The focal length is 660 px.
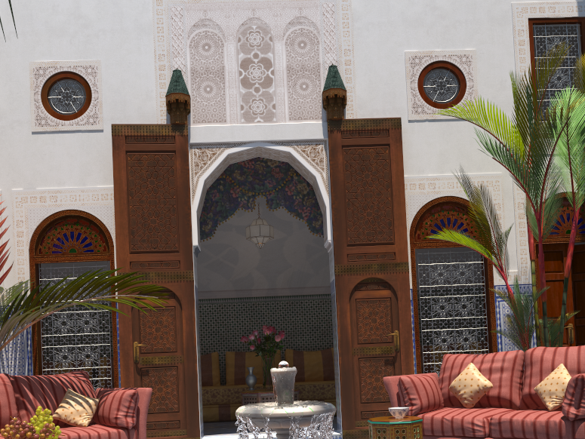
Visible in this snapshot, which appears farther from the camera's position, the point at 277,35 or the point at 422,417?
the point at 277,35

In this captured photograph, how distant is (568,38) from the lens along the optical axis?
8240 mm

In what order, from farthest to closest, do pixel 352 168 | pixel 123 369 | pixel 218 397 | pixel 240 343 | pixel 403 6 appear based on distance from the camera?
pixel 240 343, pixel 218 397, pixel 403 6, pixel 352 168, pixel 123 369

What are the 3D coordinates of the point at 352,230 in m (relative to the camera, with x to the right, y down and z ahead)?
(0.46, 0.09, 5.18)

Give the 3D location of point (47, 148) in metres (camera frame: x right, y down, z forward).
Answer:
(-1.89, -0.54, 5.25)

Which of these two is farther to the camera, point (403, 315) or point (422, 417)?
point (403, 315)

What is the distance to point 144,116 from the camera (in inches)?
210

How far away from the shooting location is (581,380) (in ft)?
10.7

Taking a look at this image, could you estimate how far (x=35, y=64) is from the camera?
5.38 m

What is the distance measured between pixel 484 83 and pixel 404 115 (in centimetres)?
70

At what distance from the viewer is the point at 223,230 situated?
7524 mm

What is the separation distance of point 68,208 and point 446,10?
11.1 ft

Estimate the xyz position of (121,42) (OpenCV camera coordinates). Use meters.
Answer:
(-1.34, -1.36, 5.46)

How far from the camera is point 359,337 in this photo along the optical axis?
16.4ft

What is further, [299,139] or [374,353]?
[299,139]

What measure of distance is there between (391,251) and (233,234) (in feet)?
9.08

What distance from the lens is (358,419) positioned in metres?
4.87

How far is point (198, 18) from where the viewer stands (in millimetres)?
5525

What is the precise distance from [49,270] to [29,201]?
2389 mm

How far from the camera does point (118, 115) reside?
210 inches

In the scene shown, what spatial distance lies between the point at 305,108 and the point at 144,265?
5.78 feet

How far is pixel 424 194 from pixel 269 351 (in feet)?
6.35

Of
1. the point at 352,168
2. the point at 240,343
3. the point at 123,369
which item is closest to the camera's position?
the point at 123,369
